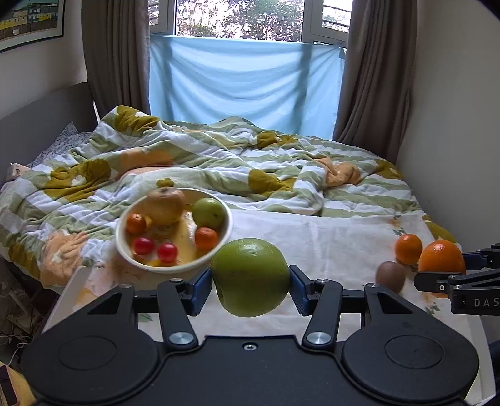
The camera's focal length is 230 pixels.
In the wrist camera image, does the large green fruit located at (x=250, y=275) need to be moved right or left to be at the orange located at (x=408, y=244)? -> right
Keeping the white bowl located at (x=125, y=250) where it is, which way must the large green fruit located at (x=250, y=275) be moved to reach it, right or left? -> left
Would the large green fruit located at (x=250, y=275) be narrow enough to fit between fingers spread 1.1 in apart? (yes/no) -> No.
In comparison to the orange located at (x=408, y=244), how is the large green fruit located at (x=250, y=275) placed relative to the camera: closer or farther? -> closer
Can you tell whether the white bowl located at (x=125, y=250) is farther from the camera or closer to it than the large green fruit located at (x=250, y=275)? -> farther
